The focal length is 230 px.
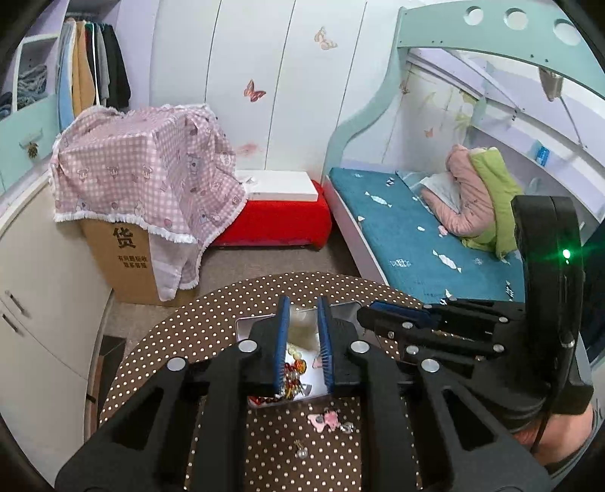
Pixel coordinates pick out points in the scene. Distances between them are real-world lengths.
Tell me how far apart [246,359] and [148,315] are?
118.8cm

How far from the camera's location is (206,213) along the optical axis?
1.080 metres

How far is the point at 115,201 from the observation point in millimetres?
596

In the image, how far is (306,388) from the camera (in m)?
0.230

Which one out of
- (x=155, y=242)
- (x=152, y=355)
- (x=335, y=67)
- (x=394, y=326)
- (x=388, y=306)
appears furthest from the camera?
(x=335, y=67)

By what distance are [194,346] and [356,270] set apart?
1.229 metres

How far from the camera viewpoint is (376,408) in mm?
45

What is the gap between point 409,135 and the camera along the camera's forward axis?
136.7cm

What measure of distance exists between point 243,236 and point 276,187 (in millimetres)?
322

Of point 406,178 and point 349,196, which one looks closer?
point 349,196

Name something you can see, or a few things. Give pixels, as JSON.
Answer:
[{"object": "tin", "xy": [244, 326]}, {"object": "small pearl earring", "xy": [301, 452]}]

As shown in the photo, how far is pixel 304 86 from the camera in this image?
1089 millimetres

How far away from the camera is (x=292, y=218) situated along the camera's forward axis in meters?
1.250

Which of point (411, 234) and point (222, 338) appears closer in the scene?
point (222, 338)

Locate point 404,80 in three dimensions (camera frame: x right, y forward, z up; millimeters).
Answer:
(647, 1096, 1036)

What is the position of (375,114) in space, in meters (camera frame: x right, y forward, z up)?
(0.452, 1.234, 0.805)

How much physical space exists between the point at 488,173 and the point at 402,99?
717 millimetres

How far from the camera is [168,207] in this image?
0.604 m
